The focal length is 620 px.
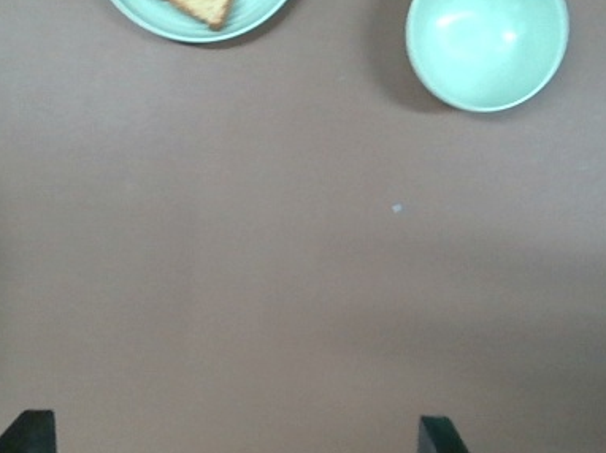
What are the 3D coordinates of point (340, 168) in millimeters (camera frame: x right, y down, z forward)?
(35, -55, 588)

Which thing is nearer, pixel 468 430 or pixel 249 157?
pixel 249 157

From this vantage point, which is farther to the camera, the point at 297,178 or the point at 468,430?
the point at 468,430

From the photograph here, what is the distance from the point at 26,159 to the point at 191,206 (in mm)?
164

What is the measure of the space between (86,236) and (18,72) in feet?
0.552

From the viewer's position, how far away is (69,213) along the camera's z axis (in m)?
0.582

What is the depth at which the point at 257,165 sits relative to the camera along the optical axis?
584mm

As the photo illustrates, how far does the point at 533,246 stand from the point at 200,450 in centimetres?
38.6

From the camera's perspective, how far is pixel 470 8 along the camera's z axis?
56.2 centimetres

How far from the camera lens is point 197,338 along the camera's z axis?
1.977 ft

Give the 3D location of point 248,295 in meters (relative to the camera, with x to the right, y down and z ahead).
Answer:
(-0.054, 0.067, 0.599)

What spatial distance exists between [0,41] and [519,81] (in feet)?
1.574

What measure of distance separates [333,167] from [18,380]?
37.8cm

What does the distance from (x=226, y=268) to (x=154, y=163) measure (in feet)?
0.398

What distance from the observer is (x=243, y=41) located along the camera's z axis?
56.9 cm

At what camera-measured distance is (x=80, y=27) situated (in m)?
0.562

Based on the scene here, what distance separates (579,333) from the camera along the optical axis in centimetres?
61.7

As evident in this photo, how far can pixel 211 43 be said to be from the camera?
56.9cm

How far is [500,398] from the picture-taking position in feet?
2.040

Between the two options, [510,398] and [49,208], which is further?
[510,398]

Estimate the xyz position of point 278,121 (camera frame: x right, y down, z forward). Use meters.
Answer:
(-0.024, -0.100, 0.580)
